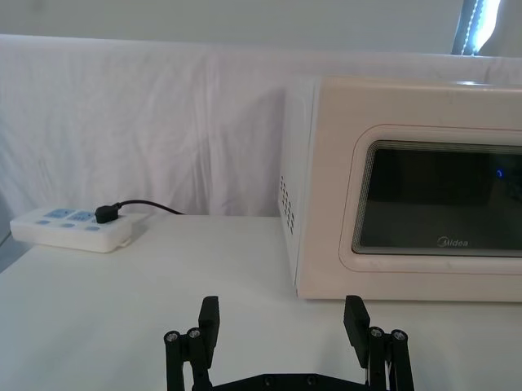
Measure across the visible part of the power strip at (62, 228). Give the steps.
Actual size: about 17.9 cm
Opposite edges: (9, 225), (132, 234)
Size in pixels = sqrt((132 - 9)^2 + (234 - 225)^2) = 123 px
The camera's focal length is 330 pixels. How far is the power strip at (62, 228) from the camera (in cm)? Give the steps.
Distance from the camera = focal length * actual size / size in pixels = 330 * 17.9 / 123 = 48.0 cm
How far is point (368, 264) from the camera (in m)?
0.365
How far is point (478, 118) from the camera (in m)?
0.302
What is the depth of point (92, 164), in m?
0.643
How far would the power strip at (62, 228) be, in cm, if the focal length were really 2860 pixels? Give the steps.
Distance from the camera = focal length * actual size / size in pixels = 2860 * 17.9 / 123 = 416.2 cm
